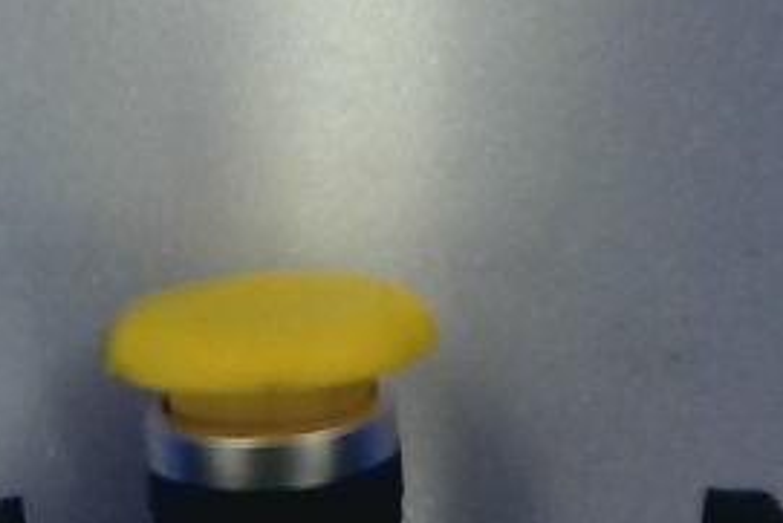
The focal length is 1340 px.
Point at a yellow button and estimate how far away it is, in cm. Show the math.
Location: (270, 351)
Endpoints: (105, 352), (423, 352)
Size in the image = 423 − 105 = 318 px
True size ≈ 3.8 cm
Depth = focal length × true size / size in the image = 1340 × 3.8 / 318 = 16.0 cm
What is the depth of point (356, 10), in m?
0.181
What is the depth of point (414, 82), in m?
0.180
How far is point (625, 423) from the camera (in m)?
0.178
